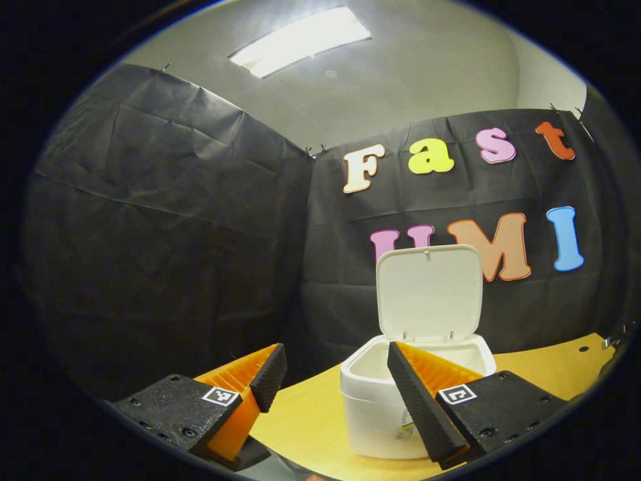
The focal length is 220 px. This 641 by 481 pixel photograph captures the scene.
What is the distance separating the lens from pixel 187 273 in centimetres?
57.4

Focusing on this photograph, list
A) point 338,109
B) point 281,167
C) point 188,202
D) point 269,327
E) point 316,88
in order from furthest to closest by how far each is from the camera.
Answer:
1. point 338,109
2. point 316,88
3. point 281,167
4. point 269,327
5. point 188,202

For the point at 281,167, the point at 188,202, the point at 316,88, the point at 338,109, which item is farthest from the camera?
the point at 338,109

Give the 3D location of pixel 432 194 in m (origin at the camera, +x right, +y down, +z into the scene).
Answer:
(0.488, -0.235, 0.815)

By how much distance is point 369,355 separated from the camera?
0.997 feet

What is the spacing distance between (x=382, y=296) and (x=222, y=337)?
625 mm

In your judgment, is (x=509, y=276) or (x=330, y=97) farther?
(x=330, y=97)

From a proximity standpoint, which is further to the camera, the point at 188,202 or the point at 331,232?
the point at 331,232

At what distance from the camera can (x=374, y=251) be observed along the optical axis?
3.166 ft

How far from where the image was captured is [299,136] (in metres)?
2.28

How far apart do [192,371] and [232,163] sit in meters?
0.90

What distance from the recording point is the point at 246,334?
2.461 ft

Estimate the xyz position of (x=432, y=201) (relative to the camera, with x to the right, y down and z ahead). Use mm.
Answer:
(483, -196, 812)

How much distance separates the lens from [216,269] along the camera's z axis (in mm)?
677

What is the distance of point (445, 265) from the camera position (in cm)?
30.9

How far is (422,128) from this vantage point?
874 mm

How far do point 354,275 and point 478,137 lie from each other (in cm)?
99.6

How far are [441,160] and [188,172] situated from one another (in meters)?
1.04

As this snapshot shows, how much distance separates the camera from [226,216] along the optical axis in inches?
28.80

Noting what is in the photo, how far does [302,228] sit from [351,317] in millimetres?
611

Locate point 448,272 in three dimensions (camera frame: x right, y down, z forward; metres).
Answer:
(0.215, 0.062, 0.306)

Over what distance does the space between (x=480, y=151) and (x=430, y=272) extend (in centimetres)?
81.8
